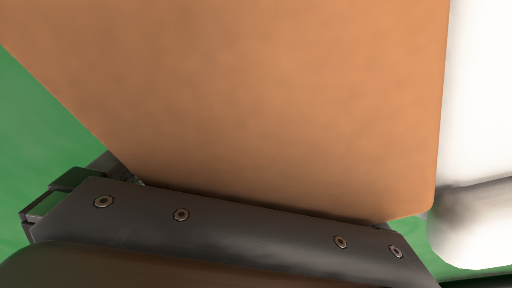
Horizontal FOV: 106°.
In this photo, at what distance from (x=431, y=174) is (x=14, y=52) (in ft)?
0.400

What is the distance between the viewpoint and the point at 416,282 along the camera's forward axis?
0.190ft

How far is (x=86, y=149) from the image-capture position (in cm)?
15.8

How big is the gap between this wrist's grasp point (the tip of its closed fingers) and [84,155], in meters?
0.138

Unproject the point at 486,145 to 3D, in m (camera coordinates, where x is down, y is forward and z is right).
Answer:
(0.001, 0.087, 0.103)

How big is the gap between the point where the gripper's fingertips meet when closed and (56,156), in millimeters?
162

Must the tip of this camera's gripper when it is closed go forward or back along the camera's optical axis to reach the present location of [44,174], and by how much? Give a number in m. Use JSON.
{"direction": "forward", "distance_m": 0.020}

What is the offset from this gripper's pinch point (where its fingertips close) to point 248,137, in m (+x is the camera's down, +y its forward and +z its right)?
(-0.001, -0.095, 0.002)

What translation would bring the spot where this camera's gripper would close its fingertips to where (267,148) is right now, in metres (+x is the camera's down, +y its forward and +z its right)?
(0.002, -0.093, 0.008)

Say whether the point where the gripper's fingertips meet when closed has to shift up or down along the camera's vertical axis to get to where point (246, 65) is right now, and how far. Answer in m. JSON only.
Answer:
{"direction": "up", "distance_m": 0.018}

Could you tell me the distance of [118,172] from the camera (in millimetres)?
80

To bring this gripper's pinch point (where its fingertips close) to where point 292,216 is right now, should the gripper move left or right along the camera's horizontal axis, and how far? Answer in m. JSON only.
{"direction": "right", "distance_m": 0.017}

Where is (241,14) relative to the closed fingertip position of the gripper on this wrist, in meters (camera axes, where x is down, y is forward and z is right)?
(-0.026, -0.111, 0.001)

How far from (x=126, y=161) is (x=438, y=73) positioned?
91mm

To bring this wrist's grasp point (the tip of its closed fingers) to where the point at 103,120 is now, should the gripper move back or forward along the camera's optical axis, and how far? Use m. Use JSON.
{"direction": "back", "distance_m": 0.098}

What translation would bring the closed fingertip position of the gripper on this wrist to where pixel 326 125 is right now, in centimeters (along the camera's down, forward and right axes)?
(-0.4, -9.7, 2.4)

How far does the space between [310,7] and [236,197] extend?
60 mm

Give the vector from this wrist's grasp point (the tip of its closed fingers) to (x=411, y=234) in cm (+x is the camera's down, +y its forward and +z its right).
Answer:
(10.3, 6.6, 17.9)

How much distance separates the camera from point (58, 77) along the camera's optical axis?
48 mm

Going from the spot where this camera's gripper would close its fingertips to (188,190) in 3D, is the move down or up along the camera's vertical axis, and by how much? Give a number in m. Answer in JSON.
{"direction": "down", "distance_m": 0.018}
